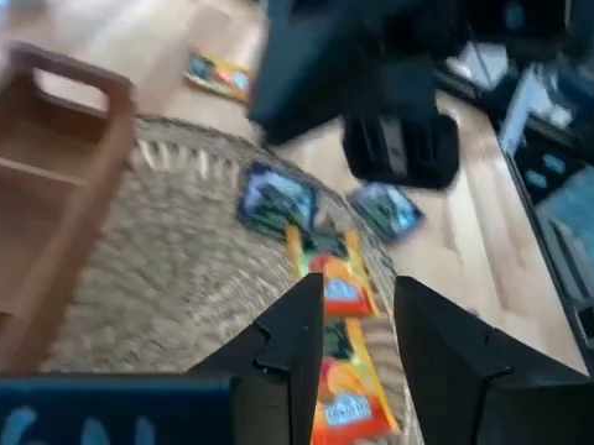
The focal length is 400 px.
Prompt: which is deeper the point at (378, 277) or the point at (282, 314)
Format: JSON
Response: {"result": "point at (378, 277)"}

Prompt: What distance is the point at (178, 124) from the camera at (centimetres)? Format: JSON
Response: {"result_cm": 36.0}

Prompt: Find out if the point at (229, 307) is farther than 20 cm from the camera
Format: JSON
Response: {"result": true}

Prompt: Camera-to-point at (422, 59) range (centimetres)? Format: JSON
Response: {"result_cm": 15.8}

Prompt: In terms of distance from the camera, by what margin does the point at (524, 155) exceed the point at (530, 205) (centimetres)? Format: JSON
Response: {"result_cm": 23.2}

